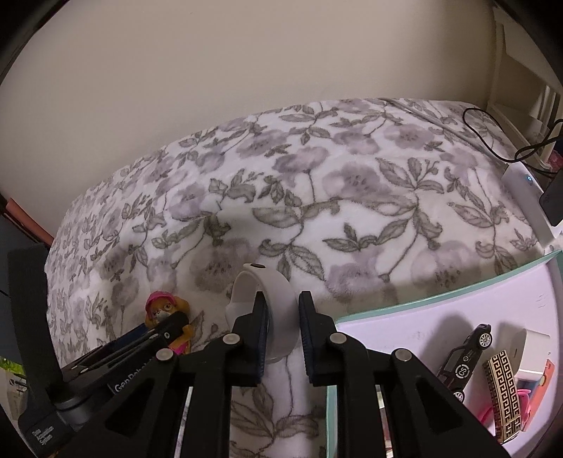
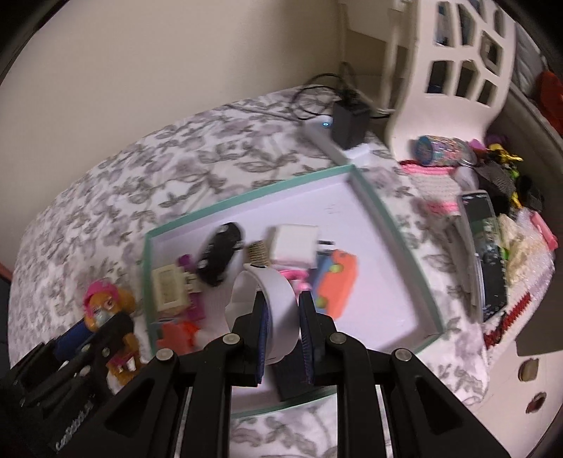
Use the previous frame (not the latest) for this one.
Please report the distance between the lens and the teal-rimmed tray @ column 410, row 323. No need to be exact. The camera's distance to the teal-rimmed tray @ column 410, row 323 comes out to 135 millimeters.
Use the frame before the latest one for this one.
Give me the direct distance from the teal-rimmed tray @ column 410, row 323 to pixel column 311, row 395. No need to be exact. The Euclidean distance from the teal-rimmed tray @ column 410, row 323 to pixel column 311, row 395 measures 94 millimeters.
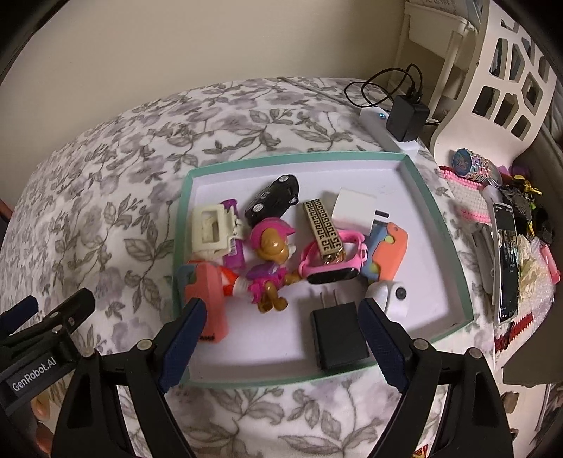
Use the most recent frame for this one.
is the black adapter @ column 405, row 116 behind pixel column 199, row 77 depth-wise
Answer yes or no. No
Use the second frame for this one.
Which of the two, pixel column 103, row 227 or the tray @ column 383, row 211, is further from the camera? Comparing how far pixel column 103, row 227 and the tray @ column 383, row 211 are from the camera, the farther is pixel column 103, row 227.
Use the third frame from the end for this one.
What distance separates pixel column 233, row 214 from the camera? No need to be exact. The z-distance from the camera to pixel column 233, row 214 is 230 millimeters.
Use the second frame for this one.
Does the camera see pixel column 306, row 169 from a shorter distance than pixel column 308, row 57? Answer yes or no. Yes
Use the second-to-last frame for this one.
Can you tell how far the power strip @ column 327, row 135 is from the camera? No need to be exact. The estimated depth of the power strip @ column 327, row 135 from the camera is 290 millimeters.
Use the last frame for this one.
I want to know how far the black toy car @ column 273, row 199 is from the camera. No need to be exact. The photo places the black toy car @ column 273, row 199 at a depth of 211 millimeters.
